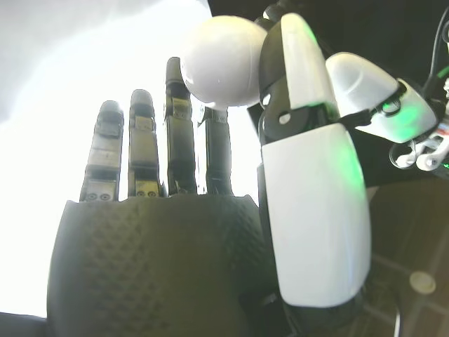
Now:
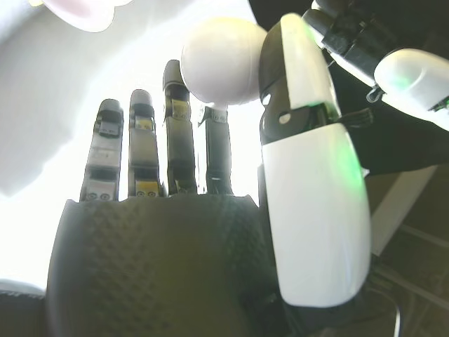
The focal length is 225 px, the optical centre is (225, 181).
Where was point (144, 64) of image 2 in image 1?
[109, 55]
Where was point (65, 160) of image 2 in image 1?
[7, 143]
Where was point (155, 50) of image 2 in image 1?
[122, 43]
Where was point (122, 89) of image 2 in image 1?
[82, 76]
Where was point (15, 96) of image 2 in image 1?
out of view
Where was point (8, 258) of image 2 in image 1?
out of view
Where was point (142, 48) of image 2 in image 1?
[109, 39]
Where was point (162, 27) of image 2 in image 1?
[132, 22]
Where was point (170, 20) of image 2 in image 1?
[140, 17]
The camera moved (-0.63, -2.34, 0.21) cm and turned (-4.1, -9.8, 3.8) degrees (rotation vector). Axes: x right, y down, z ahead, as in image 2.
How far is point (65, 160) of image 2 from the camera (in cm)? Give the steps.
In image 1: (7, 143)
Lens distortion: too large to triangulate
Depth ≈ 31.7 cm
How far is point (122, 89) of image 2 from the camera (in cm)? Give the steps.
In image 1: (82, 76)
Lens distortion: too large to triangulate
Depth ≈ 32.0 cm
